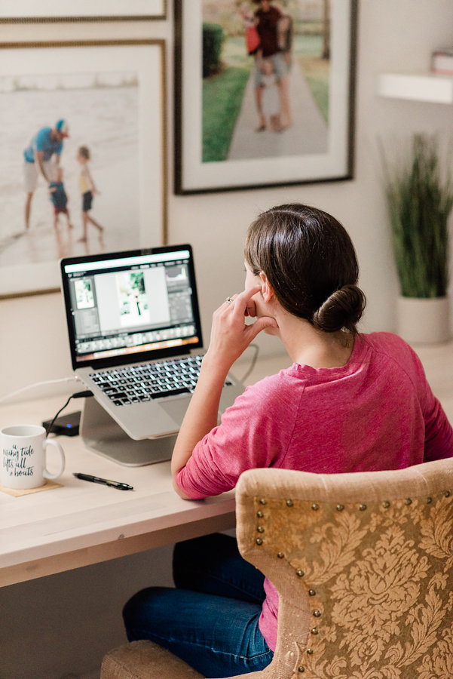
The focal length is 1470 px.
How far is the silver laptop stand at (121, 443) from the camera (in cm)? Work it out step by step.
Edges: (81, 417), (170, 459)
Real size parallel to the image plane ≈ 19.6 cm
Apparent size = √((170 - 81)² + (459 - 417)²) = 98 px
Distance from the camera = focal length · real size / apparent size = 1470 · 19.6 / 98 = 294.0 cm
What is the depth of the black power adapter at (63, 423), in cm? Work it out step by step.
Edges: (42, 425), (80, 416)
Real size parallel to the image plane ≈ 8.1 cm
Apparent size = √((80 - 42)² + (425 - 416)²) = 39 px
Distance from the camera = focal length · real size / apparent size = 1470 · 8.1 / 39 = 305.3 cm
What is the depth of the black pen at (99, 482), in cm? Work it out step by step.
Edges: (73, 474), (133, 489)
Real size parallel to the image plane ≈ 11.5 cm
Apparent size = √((133 - 73)² + (489 - 474)²) = 62 px
Distance from the camera = focal length · real size / apparent size = 1470 · 11.5 / 62 = 272.7 cm
